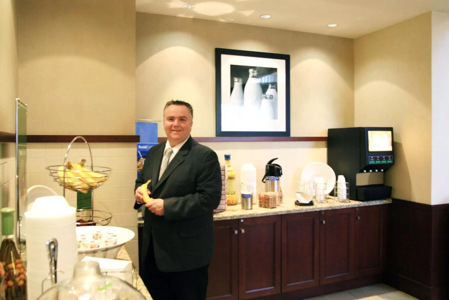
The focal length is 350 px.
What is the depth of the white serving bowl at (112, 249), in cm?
162.0
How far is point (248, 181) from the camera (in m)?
3.387
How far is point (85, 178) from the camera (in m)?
1.631
